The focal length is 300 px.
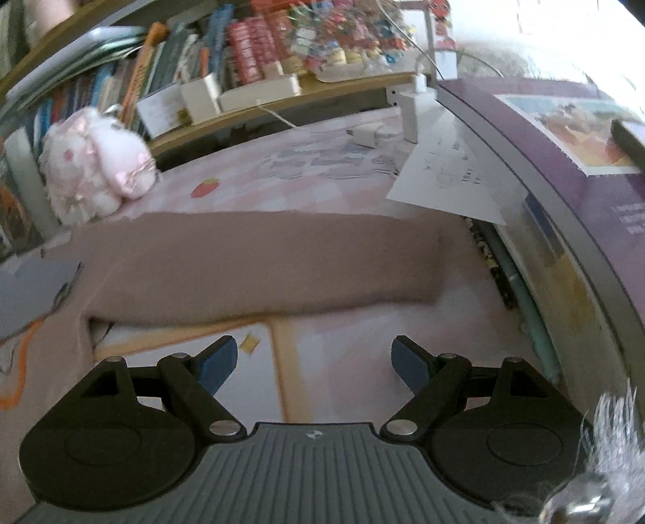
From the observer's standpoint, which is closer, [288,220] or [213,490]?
[213,490]

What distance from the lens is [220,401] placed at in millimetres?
163

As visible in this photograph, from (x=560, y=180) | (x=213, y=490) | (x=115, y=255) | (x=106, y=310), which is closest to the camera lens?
(x=213, y=490)

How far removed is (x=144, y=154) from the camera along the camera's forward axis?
0.360m

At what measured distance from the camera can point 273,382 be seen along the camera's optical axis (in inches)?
6.52

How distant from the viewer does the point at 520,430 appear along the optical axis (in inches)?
1.82

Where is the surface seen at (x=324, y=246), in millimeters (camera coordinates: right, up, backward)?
(9, 16, -222)

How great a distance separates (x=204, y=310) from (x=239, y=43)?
409 millimetres

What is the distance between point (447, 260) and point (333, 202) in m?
0.115

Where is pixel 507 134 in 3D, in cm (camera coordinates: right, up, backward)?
(7.8, 5.3, -9.2)

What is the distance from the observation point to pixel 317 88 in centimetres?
40.2

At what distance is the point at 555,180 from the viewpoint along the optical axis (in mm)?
71

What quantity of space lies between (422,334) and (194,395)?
136 millimetres

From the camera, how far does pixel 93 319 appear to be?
0.225 m

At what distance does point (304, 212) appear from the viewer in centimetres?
25.3

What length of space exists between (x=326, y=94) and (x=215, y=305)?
355 mm

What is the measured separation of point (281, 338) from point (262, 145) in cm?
29.8

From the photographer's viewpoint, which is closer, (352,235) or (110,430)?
(110,430)

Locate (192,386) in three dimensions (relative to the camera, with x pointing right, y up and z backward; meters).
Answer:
(-0.032, -0.031, -0.072)

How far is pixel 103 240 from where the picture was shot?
11.96 inches

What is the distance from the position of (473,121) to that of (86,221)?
0.485 m

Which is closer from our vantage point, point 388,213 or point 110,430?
point 110,430

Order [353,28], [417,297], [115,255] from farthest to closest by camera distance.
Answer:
1. [353,28]
2. [115,255]
3. [417,297]
